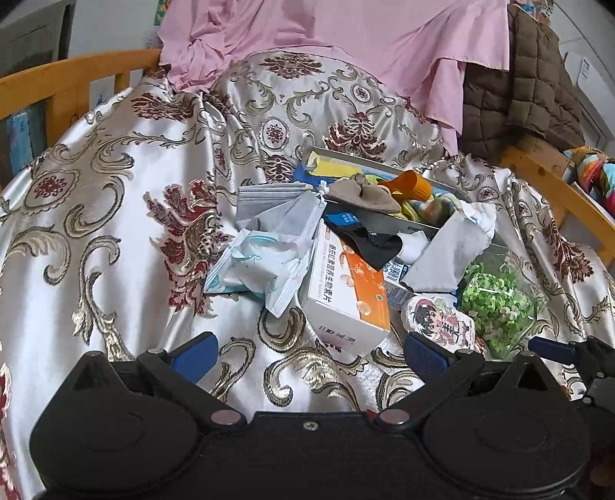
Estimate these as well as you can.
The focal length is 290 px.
Comparing the black sock at <365, 234> with the pink sheet at <346, 39>, the nearer to the camera is the black sock.
The Euclidean distance from the orange cup at <411, 184> to the black sock at <365, 234> measures 7.0 inches.
Of the brown quilt at <522, 88> and the orange cup at <411, 184>, the camera is farther from the brown quilt.
In camera coordinates, the grey cloth at <446, 253> has a depth of 13.5 inches.
The range offset of the cartoon pouch at <437, 322> beyond the patterned satin cloth at <115, 239> is 3.7 inches.
